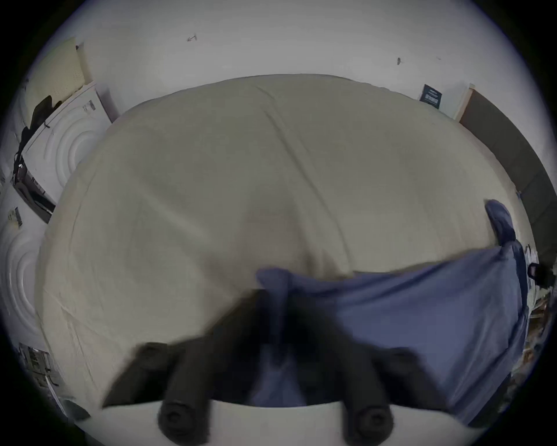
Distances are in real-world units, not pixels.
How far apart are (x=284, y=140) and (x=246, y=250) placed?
6.11 inches

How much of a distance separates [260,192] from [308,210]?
50mm

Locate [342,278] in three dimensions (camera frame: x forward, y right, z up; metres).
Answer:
(0.118, 0.050, -0.043)

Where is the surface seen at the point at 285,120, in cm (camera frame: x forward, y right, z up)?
(23.5, 1.0, 16.7)

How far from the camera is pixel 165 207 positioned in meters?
0.16

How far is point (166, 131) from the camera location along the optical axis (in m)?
0.25

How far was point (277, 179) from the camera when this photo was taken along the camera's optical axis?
16.8cm

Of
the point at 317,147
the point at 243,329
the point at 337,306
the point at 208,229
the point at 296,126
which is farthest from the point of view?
the point at 296,126

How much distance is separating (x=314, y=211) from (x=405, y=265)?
10.2cm

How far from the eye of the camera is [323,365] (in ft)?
0.15

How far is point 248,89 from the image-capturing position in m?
0.36

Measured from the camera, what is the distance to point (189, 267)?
125 millimetres

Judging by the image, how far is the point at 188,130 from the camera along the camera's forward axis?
0.783ft

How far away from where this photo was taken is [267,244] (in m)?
0.14

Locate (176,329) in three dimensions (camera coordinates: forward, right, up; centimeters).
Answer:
(10.0, -8.4, -8.7)

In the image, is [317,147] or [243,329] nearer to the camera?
[243,329]

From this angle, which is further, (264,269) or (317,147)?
(317,147)

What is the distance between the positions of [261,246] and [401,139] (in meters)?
0.32

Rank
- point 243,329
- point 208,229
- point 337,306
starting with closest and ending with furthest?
point 243,329 → point 337,306 → point 208,229

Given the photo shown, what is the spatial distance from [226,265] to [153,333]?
9.8cm

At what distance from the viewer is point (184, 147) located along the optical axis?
20.9cm

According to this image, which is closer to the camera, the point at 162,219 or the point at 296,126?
the point at 162,219

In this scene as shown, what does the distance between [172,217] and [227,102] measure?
1.019ft
